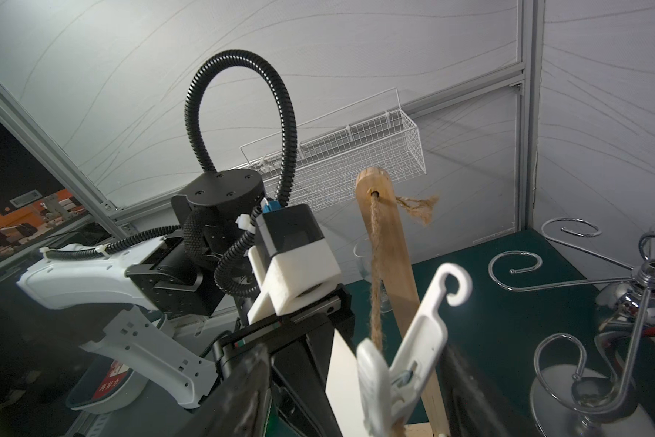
The approach-axis offset between the TCP and the chrome rack at (x=603, y=346) is 11.7 centimetres.
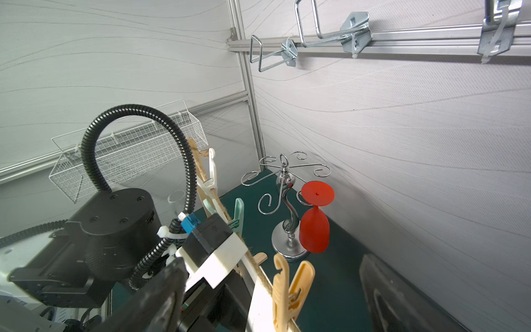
The approach-axis offset between the TCP and the yellow peg at (x=290, y=290) is 3.0 centimetres.
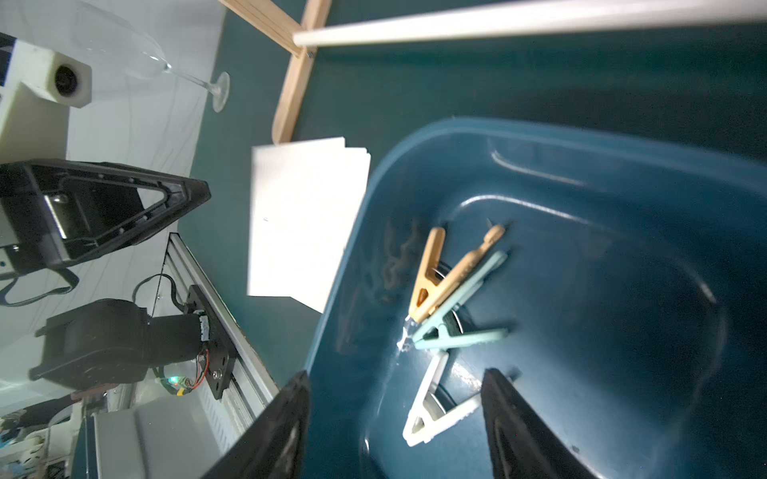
The approach-axis offset between the TCP and the pegs at (x=452, y=286) is 7.6 centimetres.
